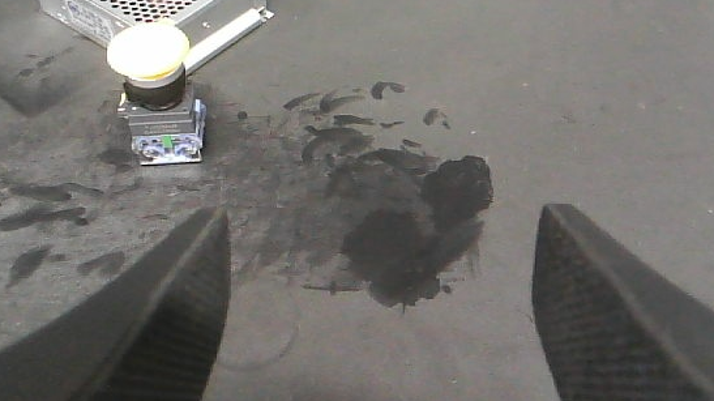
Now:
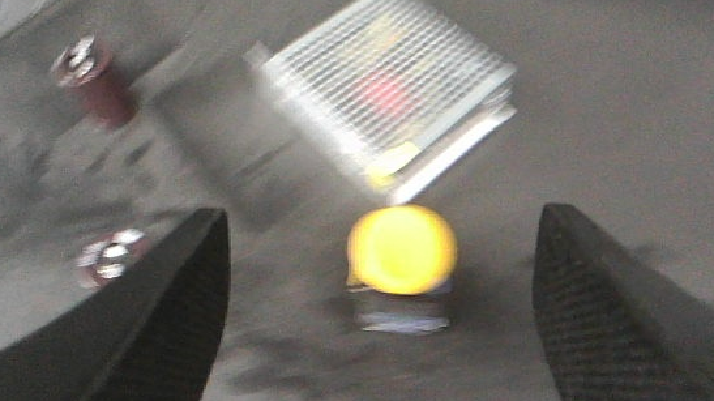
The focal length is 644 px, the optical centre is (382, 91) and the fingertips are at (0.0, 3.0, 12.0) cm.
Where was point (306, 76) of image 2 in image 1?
out of view
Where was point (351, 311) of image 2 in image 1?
[126, 157]
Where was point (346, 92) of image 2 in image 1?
out of view
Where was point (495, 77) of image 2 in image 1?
out of view
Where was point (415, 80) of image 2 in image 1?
out of view
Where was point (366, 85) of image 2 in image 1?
out of view
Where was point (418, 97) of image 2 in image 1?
out of view
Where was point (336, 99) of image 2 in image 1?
out of view
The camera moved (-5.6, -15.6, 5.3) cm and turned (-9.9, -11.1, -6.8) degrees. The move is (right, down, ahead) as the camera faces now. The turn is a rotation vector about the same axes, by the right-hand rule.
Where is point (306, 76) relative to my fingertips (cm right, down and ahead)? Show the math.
In image 1: out of view, so can't triangulate
Depth ≈ 38.0 cm
Right of the camera = (x − centre x) × depth ÷ focal length = (306 − 382) × 38.0 ÷ 644 = -4.5 cm
Down from the camera = (y − centre y) × depth ÷ focal length = (76 − 91) × 38.0 ÷ 644 = -0.9 cm
Offset = (right, down, depth) − fingertips = (-4.5, -0.9, 38.0) − (0.0, 3.0, 12.0) = (-4.5, -3.9, 26.0) cm
Would closing now pinch that exact spot? no
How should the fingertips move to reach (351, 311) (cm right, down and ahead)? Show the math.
In image 1: (126, 157)
Lens distortion: small
Corrected for the turn = (126, 157) rotated by (9.9, 11.1, 6.8) degrees = (262, 23)
Shift in y = 23 − 311 = -288 px
Pixels from centre = 23 − 91 = -68 px
Depth = (focal length × move down − pixels from centre × move ahead) ÷ shift = (644 × (-15.6) − (-68) × 5.3) ÷ (-288) = (-10046.4 − (-360.4)) ÷ (-288) = -9686 ÷ (-288) = 33.6 cm
Right of the camera = (x − centre x) × depth ÷ focal length = (351 − 382) × 33.6 ÷ 644 = -1.6 cm
Down from the camera = (y − centre y) × depth ÷ focal length = (311 − 91) × 33.6 ÷ 644 = 11.5 cm
Offset = (right, down, depth) − fingertips = (-1.6, 11.5, 33.6) − (0.0, 3.0, 12.0) = (-1.6, 8.5, 21.6) cm
Would closing now pinch that exact spot? no
